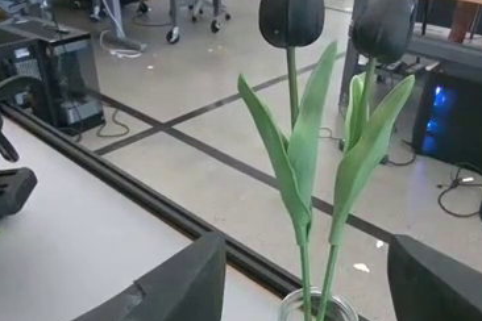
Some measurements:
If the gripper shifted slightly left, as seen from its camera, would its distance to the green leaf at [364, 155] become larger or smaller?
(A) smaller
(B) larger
(B)
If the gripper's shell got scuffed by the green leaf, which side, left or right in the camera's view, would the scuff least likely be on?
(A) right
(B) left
(B)
